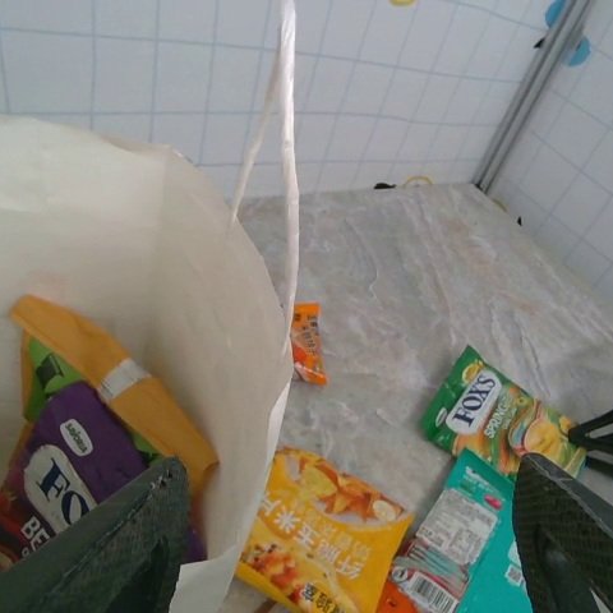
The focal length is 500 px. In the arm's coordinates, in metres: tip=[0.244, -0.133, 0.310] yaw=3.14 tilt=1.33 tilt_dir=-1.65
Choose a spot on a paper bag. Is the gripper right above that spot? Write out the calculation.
Paper bag: pixel (111, 229)
Going straight down, the gripper lands: below the image
Error right in the image ≈ -0.103 m
Error up in the image ≈ 0.174 m
Image right, in the arm's axes = (cos(yaw), sin(yaw)) = (cos(3.14), sin(3.14)) = (-1.000, 0.002)
Image up, in the arm's axes = (-sin(yaw), cos(yaw)) = (-0.002, -1.000)
Move = error right * image right + error up * image up = -0.103 * (-1.000, 0.002) + 0.174 * (-0.002, -1.000) = (0.103, -0.174) m
New position = tip + move = (0.244, -0.133) + (0.103, -0.174) = (0.347, -0.307) m
Distance to move = sqrt(0.103^2 + (-0.174)^2) = 0.202 m
Lined up (within 0.02 m)? 0.202 >= 0.02, so no
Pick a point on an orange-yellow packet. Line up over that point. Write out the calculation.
Orange-yellow packet: pixel (304, 335)
Going straight down, the gripper lands: below the image
Error right in the image ≈ 0.036 m
Error up in the image ≈ 0.320 m
Image right, in the arm's axes = (cos(yaw), sin(yaw)) = (cos(3.14), sin(3.14)) = (-1.000, 0.002)
Image up, in the arm's axes = (-sin(yaw), cos(yaw)) = (-0.002, -1.000)
Move = error right * image right + error up * image up = 0.036 * (-1.000, 0.002) + 0.320 * (-0.002, -1.000) = (-0.037, -0.320) m
New position = tip + move = (0.244, -0.133) + (-0.037, -0.320) = (0.207, -0.453) m
Distance to move = sqrt((-0.037)^2 + (-0.320)^2) = 0.322 m
Lined up before moving (within 0.02 m)? 0.322 >= 0.02, so no
